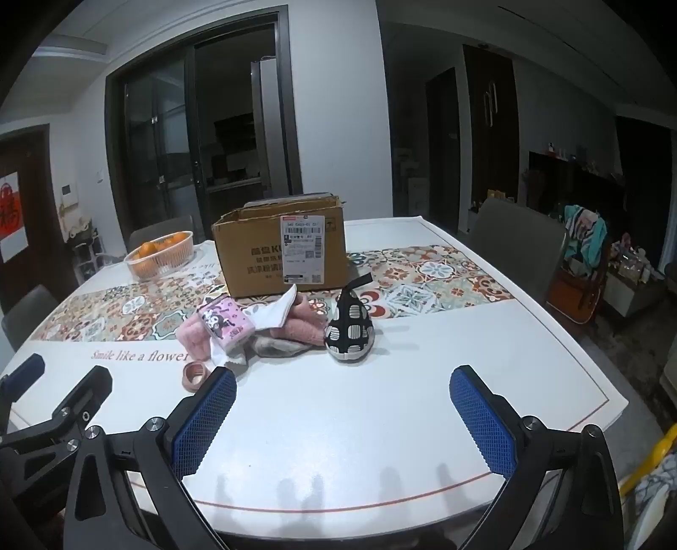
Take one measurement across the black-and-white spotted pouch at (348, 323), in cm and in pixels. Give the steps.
Real size ≈ 9.1 cm
Edge pixels: (347, 284), (350, 360)
Apparent size = √((350 − 347)² + (360 − 284)²) = 76 px
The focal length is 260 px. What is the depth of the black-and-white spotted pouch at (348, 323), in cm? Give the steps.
Depth = focal length × real size ÷ apparent size = 260 × 9.1 ÷ 76 = 31.1 cm
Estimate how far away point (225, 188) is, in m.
3.16
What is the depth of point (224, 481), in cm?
18.0
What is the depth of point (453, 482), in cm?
16.8
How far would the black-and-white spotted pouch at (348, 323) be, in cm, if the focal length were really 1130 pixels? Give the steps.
Depth = focal length × real size ÷ apparent size = 1130 × 9.1 ÷ 76 = 135.3 cm
